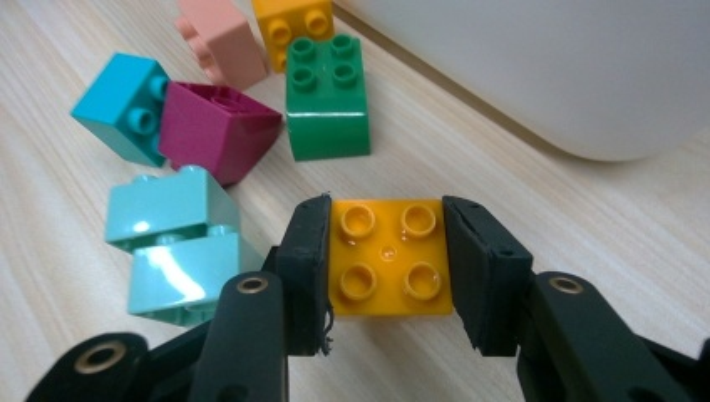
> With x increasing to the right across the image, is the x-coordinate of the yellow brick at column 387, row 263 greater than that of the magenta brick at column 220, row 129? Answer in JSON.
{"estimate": "yes"}
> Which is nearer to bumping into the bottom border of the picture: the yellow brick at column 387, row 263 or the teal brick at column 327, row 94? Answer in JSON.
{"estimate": "the yellow brick"}
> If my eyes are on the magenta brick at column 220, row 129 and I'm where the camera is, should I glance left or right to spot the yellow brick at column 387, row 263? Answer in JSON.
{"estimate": "right"}
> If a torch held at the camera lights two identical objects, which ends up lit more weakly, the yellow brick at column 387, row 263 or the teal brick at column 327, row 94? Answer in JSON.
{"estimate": "the teal brick"}
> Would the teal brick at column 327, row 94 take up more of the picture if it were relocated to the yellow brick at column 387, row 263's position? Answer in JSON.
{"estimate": "yes"}
